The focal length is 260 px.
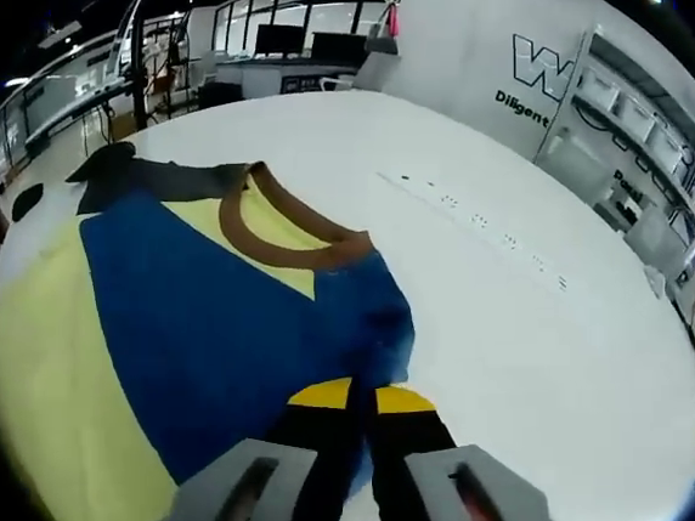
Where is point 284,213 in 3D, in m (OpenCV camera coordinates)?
(-0.051, -0.038, 0.201)

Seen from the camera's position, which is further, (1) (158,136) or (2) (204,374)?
(1) (158,136)

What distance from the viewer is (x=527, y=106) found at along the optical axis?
1514mm

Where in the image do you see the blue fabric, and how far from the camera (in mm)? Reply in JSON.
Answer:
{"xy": [222, 339], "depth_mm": 115}

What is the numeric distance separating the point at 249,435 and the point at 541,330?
22.3 cm

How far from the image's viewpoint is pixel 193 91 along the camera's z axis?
274.7 cm

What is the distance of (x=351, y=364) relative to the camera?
117 millimetres

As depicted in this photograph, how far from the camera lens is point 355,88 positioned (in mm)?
1749

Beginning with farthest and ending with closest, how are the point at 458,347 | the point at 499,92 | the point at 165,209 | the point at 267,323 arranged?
the point at 499,92 → the point at 165,209 → the point at 458,347 → the point at 267,323

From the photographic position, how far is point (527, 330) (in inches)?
6.48

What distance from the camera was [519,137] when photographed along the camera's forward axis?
1721 millimetres

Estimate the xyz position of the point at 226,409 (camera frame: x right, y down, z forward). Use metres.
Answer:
(-0.056, 0.068, 0.093)

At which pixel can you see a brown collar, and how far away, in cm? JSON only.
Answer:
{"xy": [283, 234], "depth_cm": 18.4}

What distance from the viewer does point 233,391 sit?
100 millimetres

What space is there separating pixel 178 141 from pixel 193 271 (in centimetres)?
30.8

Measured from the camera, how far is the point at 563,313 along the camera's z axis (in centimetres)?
18.4

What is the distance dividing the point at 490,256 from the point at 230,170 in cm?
26.9

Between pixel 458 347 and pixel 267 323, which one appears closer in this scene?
pixel 267 323

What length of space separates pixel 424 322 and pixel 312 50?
13.073 ft
